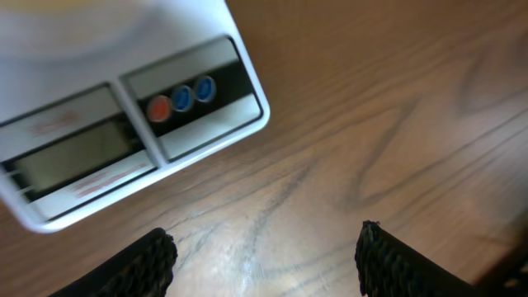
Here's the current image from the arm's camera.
Going by the hand-eye camera, the hand must shift toward the scale at (121, 110) up.
Only counting the approach direction, the scale at (121, 110) is forward of the fingertip plane by 2.8 inches.
